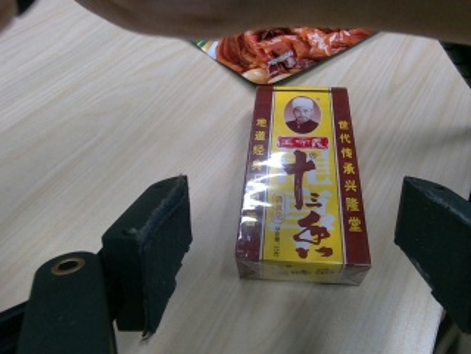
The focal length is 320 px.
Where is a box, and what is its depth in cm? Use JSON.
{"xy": [302, 241], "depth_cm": 14.1}
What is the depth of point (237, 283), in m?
0.154
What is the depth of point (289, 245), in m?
0.139
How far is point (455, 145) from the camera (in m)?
0.205
